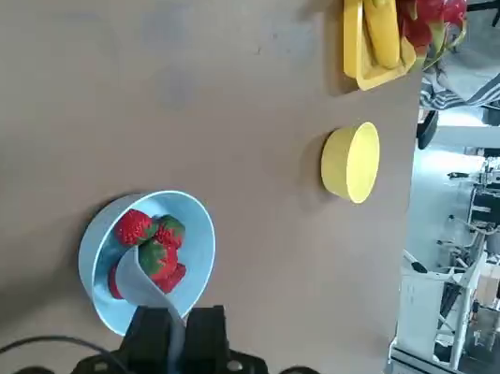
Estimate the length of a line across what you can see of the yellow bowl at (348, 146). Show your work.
Actual span ≈ 10.2 cm
Edges: (350, 127), (350, 200)
Span in pixels = 200 − 127 = 73 px
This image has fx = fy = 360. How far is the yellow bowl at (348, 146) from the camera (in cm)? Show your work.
Distance = focal length × actual span / span in pixels = 360 × 10.2 / 73 = 50.3 cm
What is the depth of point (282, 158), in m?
0.460
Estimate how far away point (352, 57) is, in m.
0.499
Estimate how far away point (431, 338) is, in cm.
254.1
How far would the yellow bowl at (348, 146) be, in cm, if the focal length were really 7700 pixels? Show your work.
Distance = focal length × actual span / span in pixels = 7700 × 10.2 / 73 = 1075.9 cm
